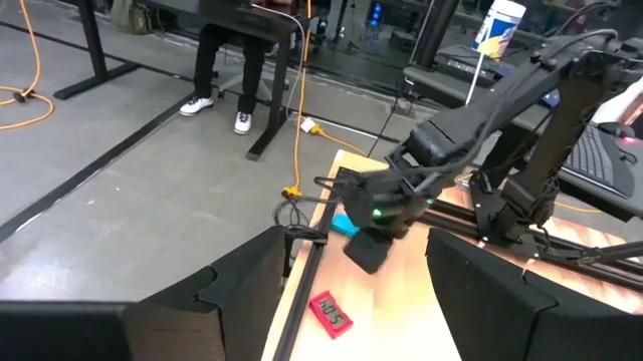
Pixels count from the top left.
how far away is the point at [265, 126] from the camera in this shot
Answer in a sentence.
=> From the look of it, the point at [265, 126] is 7.9 ft from the camera.
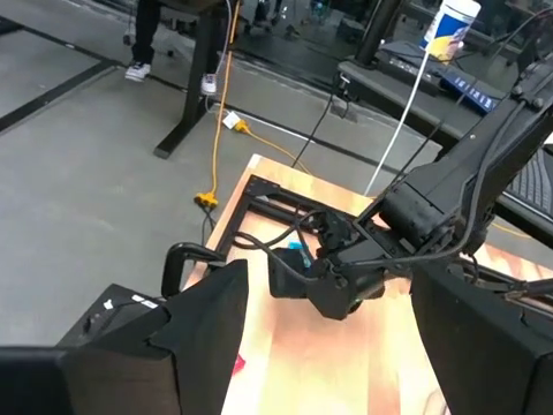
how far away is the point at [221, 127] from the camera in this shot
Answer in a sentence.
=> From the look of it, the point at [221, 127] is 7.9 ft from the camera.
